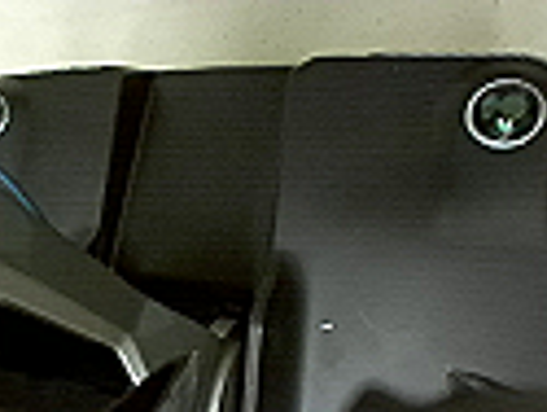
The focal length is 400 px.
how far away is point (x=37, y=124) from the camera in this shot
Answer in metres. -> 0.453m
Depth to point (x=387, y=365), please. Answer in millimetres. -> 323mm
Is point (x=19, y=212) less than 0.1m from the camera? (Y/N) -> N
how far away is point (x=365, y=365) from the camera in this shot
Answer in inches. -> 12.8in
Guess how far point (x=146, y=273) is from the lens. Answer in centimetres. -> 42.0cm
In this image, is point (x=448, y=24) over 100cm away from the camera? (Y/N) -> N
